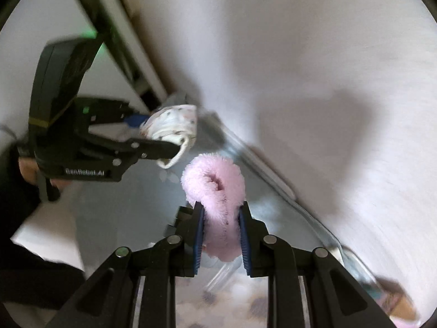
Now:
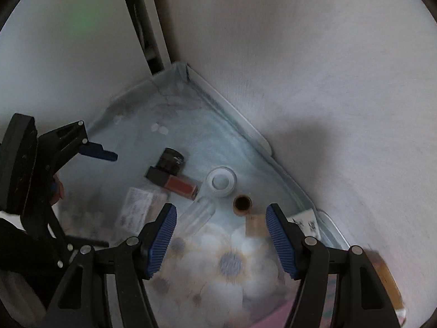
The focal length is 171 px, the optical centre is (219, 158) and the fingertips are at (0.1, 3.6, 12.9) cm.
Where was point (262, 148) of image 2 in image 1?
[284, 192]
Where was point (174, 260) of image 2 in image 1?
[208, 309]
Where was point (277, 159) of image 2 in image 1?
[302, 204]
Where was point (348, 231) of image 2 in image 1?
[372, 265]
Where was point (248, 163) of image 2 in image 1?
[273, 210]
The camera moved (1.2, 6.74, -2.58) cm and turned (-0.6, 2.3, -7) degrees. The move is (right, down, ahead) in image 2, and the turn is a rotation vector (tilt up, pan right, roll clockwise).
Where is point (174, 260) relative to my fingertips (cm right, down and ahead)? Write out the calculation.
In image 1: (208, 309)
Lens distortion: too large to triangulate
Estimated depth ≈ 19.4 cm
Right of the camera ≈ -6.0 cm
Down from the camera ≈ 13.7 cm
Offset = (right, down, depth) - fingertips = (-6.0, 13.7, 19.4) - (0.1, 3.6, 12.9) = (-6.1, 10.1, 6.5) cm
Between the fingers? no
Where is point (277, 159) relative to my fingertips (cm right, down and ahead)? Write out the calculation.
In image 1: (302, 204)
Lens distortion: too large to triangulate
Estimated depth ≈ 21.4 cm
Right of the camera ≈ 7.6 cm
Down from the camera ≈ 0.2 cm
Offset = (right, down, depth) - fingertips = (7.6, 0.2, 21.4) - (0.1, 3.6, 12.9) = (7.5, -3.4, 8.5) cm
Between the fingers? no
